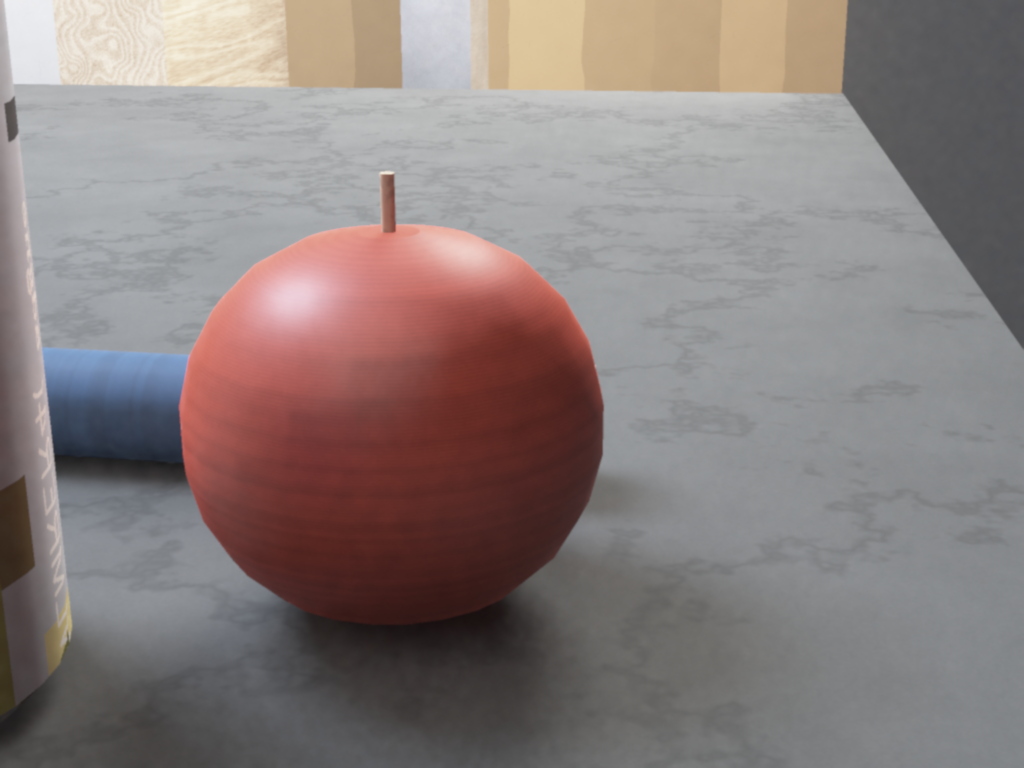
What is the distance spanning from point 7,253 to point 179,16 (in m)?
1.34

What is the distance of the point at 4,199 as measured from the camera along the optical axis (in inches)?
8.42

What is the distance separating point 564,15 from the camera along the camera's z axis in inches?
117.79

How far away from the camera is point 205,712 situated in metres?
0.24

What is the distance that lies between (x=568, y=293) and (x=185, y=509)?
202mm

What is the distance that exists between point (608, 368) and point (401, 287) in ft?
0.59

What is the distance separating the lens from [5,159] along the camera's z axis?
0.702ft

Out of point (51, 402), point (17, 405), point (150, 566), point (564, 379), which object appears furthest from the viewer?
point (51, 402)

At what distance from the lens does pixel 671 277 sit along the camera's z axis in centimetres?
50.6

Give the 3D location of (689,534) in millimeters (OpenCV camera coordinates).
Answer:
(36, 31, 301)

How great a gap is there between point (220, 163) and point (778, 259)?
1.048 feet

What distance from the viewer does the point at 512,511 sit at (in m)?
0.24

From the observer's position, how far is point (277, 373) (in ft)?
0.76

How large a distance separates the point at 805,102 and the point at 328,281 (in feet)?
2.48

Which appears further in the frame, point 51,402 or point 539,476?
point 51,402

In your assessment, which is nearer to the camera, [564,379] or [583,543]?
[564,379]

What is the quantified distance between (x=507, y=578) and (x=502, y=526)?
0.045ft

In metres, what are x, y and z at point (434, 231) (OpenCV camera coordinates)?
(-0.014, -0.027, 0.256)

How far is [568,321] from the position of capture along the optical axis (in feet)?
0.83

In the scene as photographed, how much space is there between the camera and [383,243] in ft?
0.81

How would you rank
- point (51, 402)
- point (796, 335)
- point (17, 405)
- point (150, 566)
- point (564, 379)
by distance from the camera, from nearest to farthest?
point (17, 405), point (564, 379), point (150, 566), point (51, 402), point (796, 335)

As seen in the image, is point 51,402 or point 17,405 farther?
point 51,402

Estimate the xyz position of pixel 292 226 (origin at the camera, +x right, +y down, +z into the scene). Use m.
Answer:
(-0.088, -0.063, 0.588)
